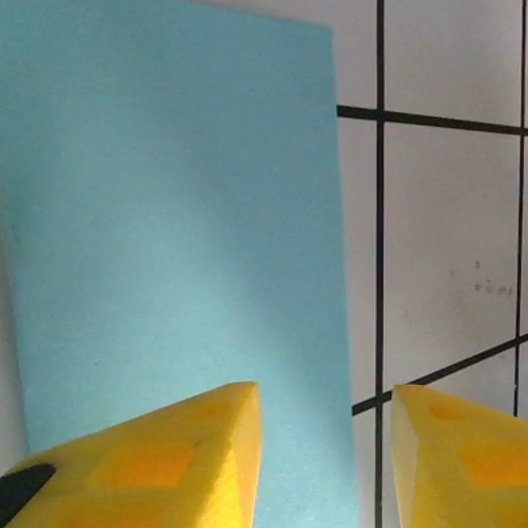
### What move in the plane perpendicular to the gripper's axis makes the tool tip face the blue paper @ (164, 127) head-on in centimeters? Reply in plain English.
About 3.9 cm to the left and 3.3 cm up.

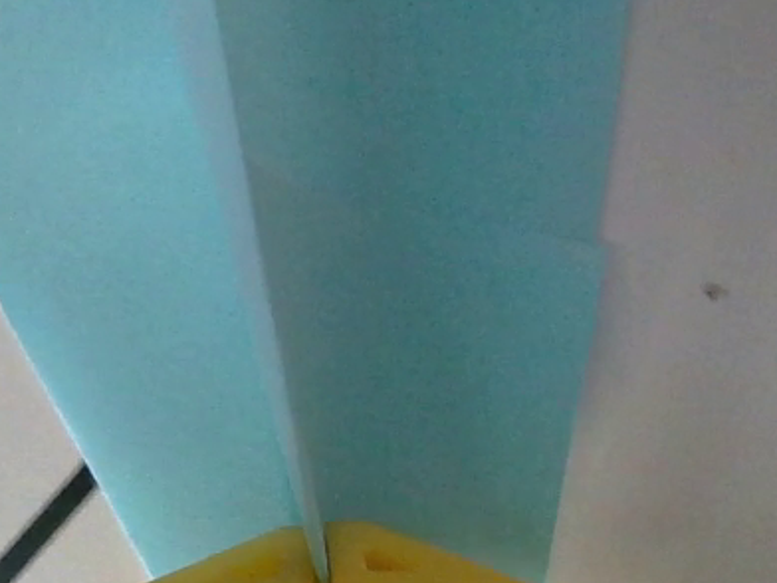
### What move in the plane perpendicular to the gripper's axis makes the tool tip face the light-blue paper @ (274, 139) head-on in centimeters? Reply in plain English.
About 0.6 cm to the left and 4.1 cm up.

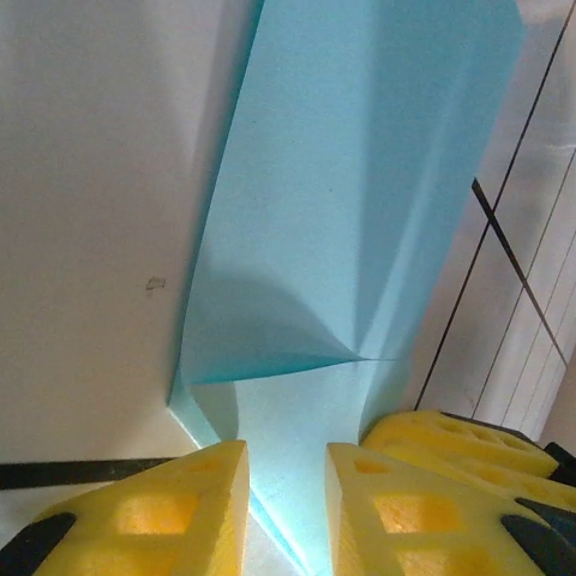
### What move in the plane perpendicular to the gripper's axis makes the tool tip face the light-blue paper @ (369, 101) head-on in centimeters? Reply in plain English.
About 1.8 cm to the right and 6.3 cm up.

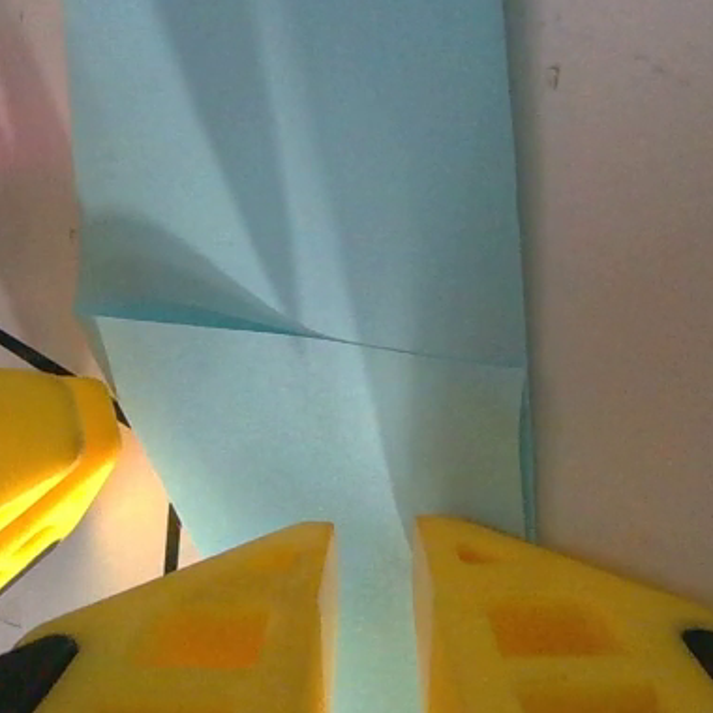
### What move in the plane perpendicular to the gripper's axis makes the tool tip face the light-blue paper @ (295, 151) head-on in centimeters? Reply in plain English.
About 1.1 cm to the left and 4.2 cm up.

